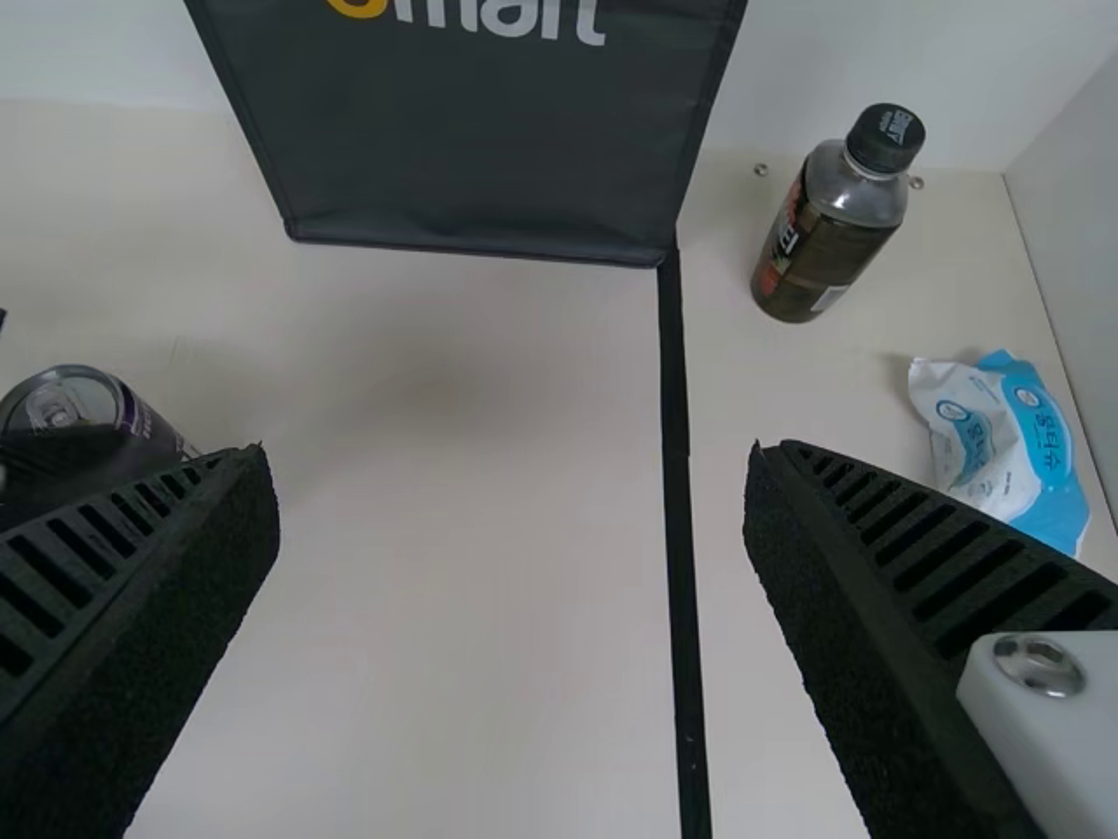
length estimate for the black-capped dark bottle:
165 millimeters
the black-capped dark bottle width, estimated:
69 millimeters
